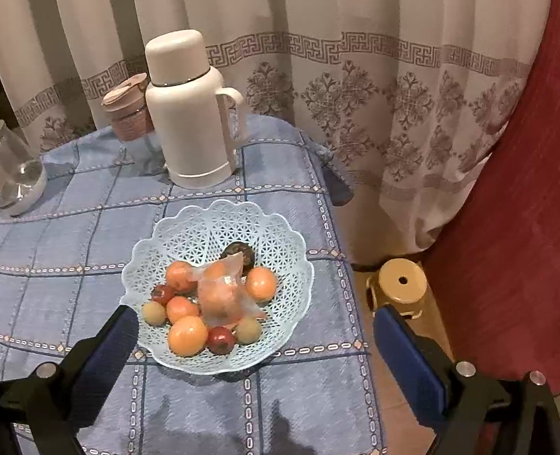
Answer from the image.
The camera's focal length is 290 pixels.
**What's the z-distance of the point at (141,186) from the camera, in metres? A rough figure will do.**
0.48 metres

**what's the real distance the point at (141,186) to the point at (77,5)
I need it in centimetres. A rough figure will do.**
39 centimetres

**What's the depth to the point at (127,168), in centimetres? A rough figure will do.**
52 centimetres

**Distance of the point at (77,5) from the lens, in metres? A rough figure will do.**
0.32 metres

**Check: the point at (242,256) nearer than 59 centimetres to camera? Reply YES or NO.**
YES

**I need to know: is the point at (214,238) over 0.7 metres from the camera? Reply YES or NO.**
NO

